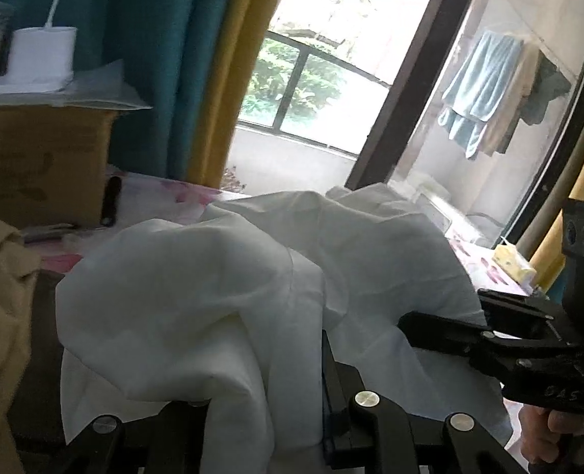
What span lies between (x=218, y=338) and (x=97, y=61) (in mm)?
397

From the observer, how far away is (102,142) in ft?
0.763

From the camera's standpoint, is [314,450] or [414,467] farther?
[314,450]

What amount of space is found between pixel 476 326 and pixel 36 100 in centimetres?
34.1

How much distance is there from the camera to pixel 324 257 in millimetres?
142

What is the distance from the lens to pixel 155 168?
0.396m

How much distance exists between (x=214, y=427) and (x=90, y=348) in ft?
0.160

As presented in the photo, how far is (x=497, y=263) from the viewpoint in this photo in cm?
71.7

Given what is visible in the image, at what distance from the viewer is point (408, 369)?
0.128m

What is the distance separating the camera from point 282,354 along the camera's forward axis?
0.273ft

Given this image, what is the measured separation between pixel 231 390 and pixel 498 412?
5.93 inches

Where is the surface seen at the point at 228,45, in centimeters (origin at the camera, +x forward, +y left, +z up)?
(29.9, 6.8, 21.5)

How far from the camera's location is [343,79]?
1909mm

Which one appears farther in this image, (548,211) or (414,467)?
(548,211)

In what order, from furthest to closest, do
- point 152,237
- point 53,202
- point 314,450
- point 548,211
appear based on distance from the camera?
point 548,211, point 53,202, point 152,237, point 314,450

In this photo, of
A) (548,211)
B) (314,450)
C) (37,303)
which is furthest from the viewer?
(548,211)

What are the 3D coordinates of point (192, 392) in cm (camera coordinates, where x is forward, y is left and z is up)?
(7.2, 2.6, -4.1)

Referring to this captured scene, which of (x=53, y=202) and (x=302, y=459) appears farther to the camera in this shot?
(x=53, y=202)

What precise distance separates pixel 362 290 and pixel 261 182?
1.920 m

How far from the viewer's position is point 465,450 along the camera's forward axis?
51 mm

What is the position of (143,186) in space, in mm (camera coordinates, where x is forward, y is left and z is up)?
(383, 196, 70)

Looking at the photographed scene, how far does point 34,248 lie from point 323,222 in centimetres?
26.0

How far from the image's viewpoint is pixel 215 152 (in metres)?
0.403
